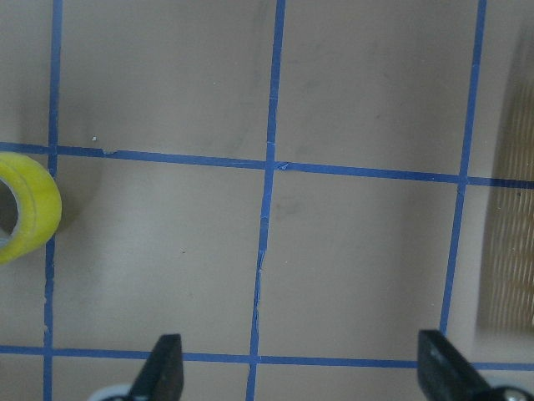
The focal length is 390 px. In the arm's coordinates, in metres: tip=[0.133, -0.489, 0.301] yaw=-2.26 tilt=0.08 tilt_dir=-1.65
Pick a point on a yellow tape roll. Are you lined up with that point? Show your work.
Yellow tape roll: pixel (32, 187)
Where the gripper would land: (263, 237)
Offset right in the picture ≈ -0.226 m
Offset up in the picture ≈ 0.065 m
Picture right, in the arm's axes = (cos(yaw), sin(yaw)) = (cos(-2.26), sin(-2.26)) = (-0.636, -0.772)
Picture up, in the arm's axes = (-sin(yaw), cos(yaw)) = (0.772, -0.636)
Move = offset right × picture right + offset up × picture up = -0.226 × (-0.636, -0.772) + 0.065 × (0.772, -0.636) = (0.194, 0.133) m
New position = tip + move = (0.133, -0.489) + (0.194, 0.133) = (0.327, -0.356) m
Distance to move = √(0.194² + 0.133²) = 0.235 m
Lined up (within 0.02 m)? 0.235 ≥ 0.02, so no
